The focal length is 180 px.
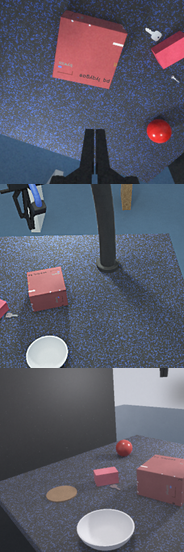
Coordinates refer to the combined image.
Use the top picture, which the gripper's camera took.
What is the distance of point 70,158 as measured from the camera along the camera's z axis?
1.711m

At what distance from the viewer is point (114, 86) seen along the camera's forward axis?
0.482 m

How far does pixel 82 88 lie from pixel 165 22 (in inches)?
9.72

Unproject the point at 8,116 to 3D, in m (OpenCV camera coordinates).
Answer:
(-0.243, 0.073, 0.538)

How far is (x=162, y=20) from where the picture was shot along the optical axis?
0.397 m

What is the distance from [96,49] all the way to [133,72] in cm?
15.0

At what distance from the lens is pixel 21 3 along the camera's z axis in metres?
0.381

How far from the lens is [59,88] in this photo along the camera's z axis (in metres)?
0.488

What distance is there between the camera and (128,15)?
39.2 cm

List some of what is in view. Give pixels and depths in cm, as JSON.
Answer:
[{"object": "ball", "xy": [159, 130], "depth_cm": 48.9}, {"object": "key", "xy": [154, 34], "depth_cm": 40.9}, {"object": "box", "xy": [87, 49], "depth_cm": 35.0}, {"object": "block", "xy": [172, 49], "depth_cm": 39.1}]

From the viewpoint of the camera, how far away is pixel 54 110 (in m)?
0.525

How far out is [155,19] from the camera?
1.301ft

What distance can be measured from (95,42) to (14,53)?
0.210m

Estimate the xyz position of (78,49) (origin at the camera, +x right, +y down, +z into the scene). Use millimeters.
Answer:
(-26, -80, 350)
